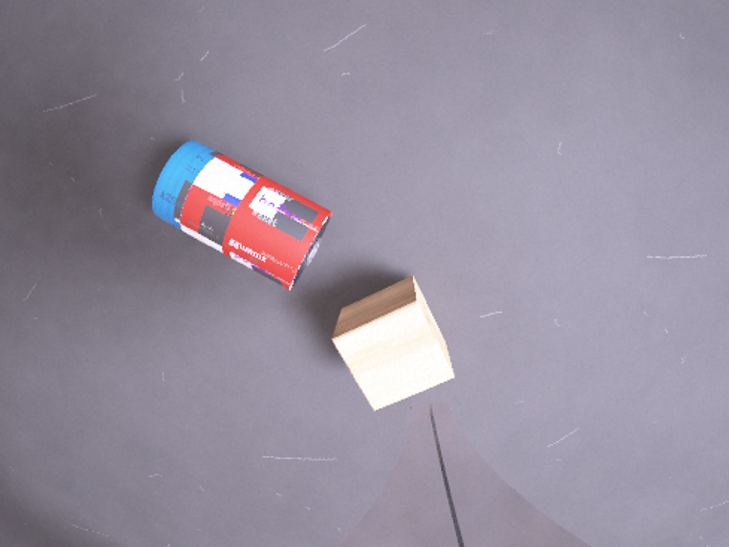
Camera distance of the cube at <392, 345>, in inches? 5.9
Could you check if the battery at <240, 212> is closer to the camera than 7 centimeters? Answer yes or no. No
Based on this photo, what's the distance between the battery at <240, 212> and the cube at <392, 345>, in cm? 7.0
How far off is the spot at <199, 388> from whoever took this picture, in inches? 7.8
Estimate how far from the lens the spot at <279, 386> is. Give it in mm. 195
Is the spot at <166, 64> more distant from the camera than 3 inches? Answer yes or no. Yes
